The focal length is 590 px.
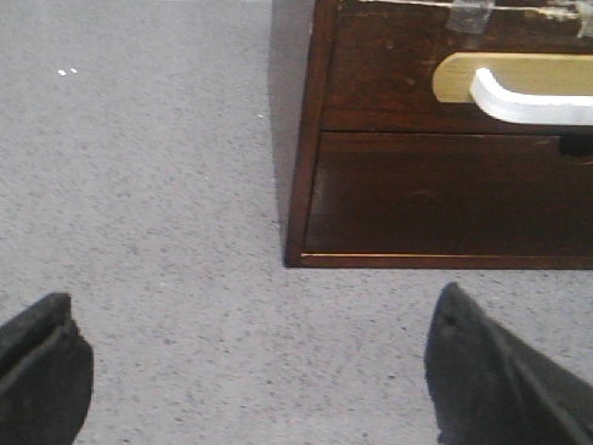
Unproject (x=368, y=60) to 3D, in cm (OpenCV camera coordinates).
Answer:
(3.7, -8.4, 30.7)

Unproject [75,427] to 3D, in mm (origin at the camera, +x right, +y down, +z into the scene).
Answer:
(-39, 36, 105)

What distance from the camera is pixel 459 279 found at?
1.370 ft

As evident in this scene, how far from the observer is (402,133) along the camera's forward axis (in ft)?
1.117

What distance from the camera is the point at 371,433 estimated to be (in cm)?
33.2

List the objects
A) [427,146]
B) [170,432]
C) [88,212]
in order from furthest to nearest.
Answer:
[88,212]
[427,146]
[170,432]

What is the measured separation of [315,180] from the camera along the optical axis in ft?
1.184

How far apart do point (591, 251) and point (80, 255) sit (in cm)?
34.9

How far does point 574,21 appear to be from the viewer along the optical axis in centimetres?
30.1

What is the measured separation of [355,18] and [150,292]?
215mm

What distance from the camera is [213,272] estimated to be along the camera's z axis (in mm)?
405

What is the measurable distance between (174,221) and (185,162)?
7.2cm

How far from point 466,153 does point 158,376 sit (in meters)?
0.220

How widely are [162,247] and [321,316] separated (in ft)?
0.403

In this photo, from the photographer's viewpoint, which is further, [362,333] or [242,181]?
[242,181]

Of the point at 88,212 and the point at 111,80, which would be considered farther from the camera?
the point at 111,80

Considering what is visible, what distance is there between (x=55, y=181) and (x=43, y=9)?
328 mm

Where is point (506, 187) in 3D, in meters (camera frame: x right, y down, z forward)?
(0.128, -0.021, 0.374)

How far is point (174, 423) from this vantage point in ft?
1.068

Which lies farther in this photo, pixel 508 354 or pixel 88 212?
pixel 88 212

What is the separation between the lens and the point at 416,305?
0.398 metres

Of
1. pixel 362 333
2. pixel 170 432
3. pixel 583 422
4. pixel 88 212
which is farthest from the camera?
pixel 88 212

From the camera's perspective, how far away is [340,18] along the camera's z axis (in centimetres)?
29.1
